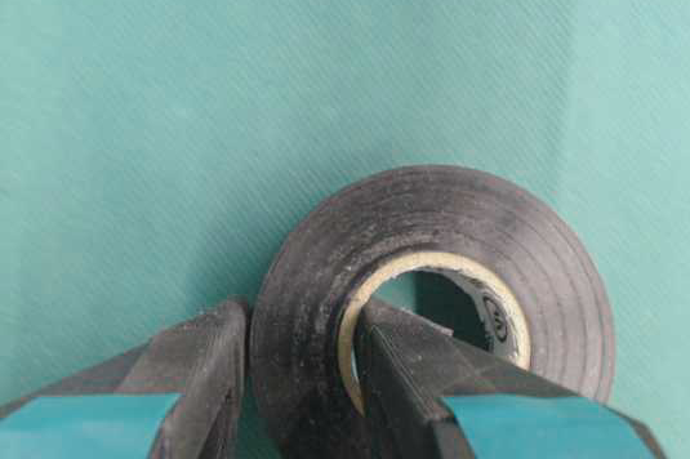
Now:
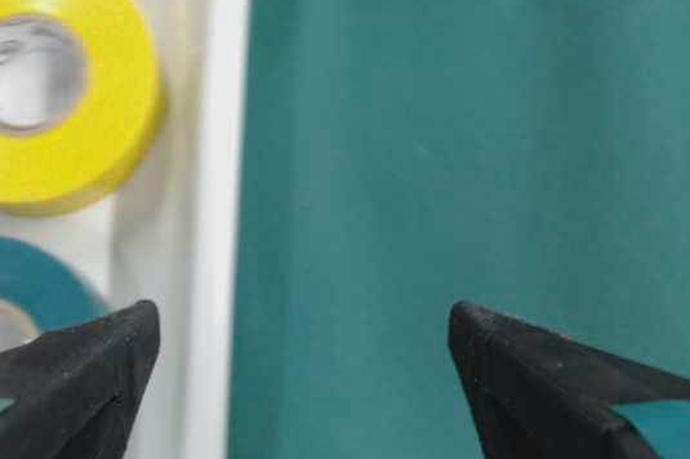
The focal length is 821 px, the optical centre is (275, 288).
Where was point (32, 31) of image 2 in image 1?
out of view
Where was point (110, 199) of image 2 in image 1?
out of view
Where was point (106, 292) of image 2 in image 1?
out of view
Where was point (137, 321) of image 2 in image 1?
on the gripper
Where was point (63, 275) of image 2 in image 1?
out of view
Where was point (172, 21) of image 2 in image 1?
out of view
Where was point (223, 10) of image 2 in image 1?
out of view
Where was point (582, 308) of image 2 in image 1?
hidden
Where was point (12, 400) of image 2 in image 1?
on the gripper
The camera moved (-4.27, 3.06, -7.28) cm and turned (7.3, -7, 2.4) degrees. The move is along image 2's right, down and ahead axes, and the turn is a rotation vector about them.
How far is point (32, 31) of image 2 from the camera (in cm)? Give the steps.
In image 1: out of view, so can't triangulate
Estimated depth: about 24.0 cm
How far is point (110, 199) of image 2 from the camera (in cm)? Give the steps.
In image 1: out of view, so can't triangulate
Estimated depth: about 24.5 cm
